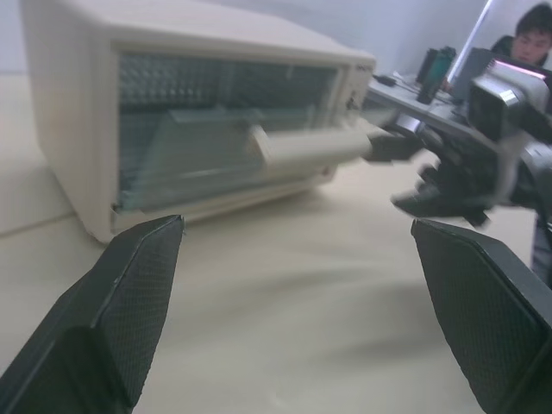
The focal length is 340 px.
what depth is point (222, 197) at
337 mm

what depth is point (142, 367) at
71 mm

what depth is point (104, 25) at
191 mm

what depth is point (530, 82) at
247 mm

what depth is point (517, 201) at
310 mm

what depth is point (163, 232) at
85 mm

